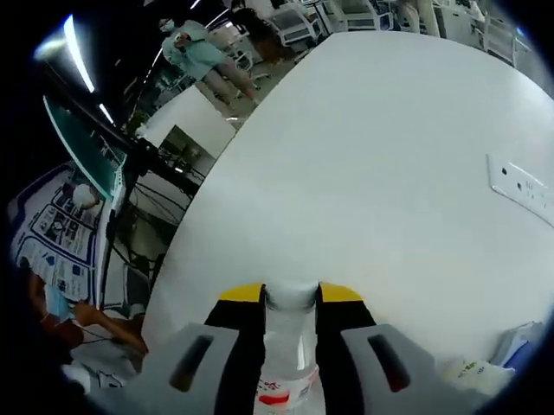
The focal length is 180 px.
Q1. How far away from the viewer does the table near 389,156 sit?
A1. Approx. 0.191 m

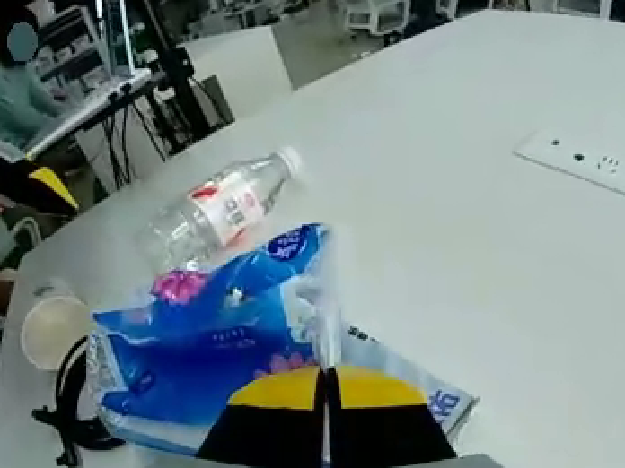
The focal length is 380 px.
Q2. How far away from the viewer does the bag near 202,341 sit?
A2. Approx. 0.142 m

